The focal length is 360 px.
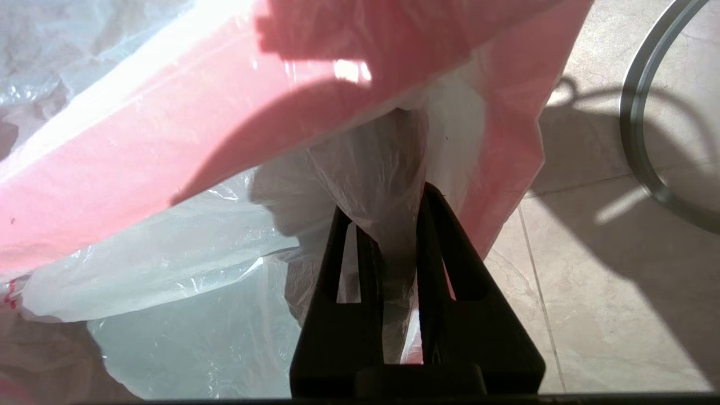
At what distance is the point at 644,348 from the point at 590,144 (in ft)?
0.837

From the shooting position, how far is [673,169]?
1.039ft

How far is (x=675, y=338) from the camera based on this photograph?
1.264 ft

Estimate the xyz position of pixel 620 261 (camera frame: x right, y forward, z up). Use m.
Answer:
(0.272, 0.369, -0.058)

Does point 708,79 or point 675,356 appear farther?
point 675,356

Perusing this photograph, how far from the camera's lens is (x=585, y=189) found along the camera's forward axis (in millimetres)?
349

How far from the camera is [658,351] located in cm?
39.9

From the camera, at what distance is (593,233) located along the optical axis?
0.365 metres

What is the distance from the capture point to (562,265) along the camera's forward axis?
392 millimetres

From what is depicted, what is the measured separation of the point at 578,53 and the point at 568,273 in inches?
8.97

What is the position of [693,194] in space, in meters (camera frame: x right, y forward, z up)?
(0.304, 0.320, 0.010)

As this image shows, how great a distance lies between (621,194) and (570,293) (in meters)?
0.127

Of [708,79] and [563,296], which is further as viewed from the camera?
[563,296]

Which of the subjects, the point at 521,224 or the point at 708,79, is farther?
the point at 521,224

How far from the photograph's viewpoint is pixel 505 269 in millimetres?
417

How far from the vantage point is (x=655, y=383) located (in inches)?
16.36

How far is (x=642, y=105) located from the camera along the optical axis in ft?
0.994

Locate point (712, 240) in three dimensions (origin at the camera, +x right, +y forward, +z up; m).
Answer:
(0.332, 0.332, -0.032)

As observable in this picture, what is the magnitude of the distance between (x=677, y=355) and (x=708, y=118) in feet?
0.871

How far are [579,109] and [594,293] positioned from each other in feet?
0.678

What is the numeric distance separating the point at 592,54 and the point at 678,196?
15.5 cm
